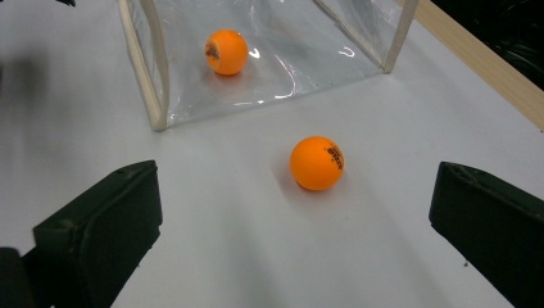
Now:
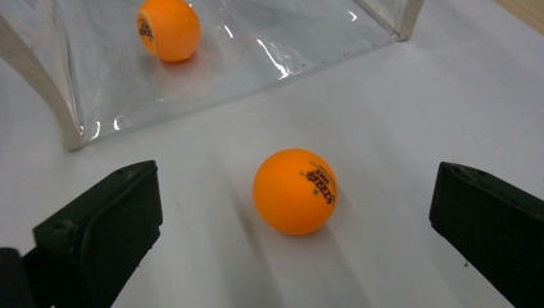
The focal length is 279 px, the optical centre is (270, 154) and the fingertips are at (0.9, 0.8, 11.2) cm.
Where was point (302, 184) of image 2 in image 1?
[324, 155]
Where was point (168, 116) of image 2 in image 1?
[224, 112]
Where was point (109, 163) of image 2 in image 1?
[185, 141]
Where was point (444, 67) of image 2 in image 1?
[414, 94]
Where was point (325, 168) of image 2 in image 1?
[337, 148]
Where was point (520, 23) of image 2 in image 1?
[467, 69]
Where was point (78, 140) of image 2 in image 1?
[165, 124]
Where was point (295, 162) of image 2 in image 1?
[319, 142]
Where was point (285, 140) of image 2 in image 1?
[306, 133]
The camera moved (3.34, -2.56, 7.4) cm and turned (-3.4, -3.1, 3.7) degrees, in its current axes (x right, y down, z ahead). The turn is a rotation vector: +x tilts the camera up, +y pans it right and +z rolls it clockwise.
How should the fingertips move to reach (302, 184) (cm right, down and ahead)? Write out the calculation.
Same point in image 1: (324, 155)
Lens distortion: small
With the camera's turn undone = (324, 155) rotated by (3.4, 3.1, -3.7) degrees = (339, 134)
Parallax in y = 134 − 184 = -50 px
Pixels from centre = 134 − 154 = -20 px
Depth = (focal length × move down − pixels from centre × move ahead) ÷ parallax = (279 × (-2.56) − (-20) × 7.4) ÷ (-50) = (-714.24 − (-148)) ÷ (-50) = -566.24 ÷ (-50) = 11.3 cm
Right of the camera = (x − centre x) × depth ÷ focal length = (302 − 270) × 11.3 ÷ 279 = 1.3 cm
Down from the camera = (y − centre y) × depth ÷ focal length = (184 − 154) × 11.3 ÷ 279 = 1.2 cm
From the fingertips = (right, down, depth) − fingertips = (1.3, 1.2, 11.3) − (0.9, 0.8, 11.2) = (0.4, 0.4, 0.1) cm
Is that point where the fingertips would close? yes
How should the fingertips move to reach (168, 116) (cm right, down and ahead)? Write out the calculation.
Same point in image 1: (224, 112)
Lens distortion: small
With the camera's turn undone = (224, 112) rotated by (3.4, 3.1, -3.7) degrees = (236, 98)
Parallax in x = 236 − 168 = 68 px
Pixels from centre = 236 − 270 = -34 px
Depth = (focal length × move right − pixels from centre × move ahead) ÷ parallax = (279 × 3.34 − (-34) × 7.4) ÷ 68 = (931.86 − (-251.6)) ÷ 68 = 1183.46 ÷ 68 = 17.4 cm
Right of the camera = (x − centre x) × depth ÷ focal length = (168 − 270) × 17.4 ÷ 279 = -6.4 cm
Down from the camera = (y − centre y) × depth ÷ focal length = (116 − 154) × 17.4 ÷ 279 = -2.4 cm
From the fingertips = (right, down, depth) − fingertips = (-6.4, -2.4, 17.4) − (0.9, 0.8, 11.2) = (-7.3, -3.2, 6.2) cm
Is that point where the fingertips would close? no
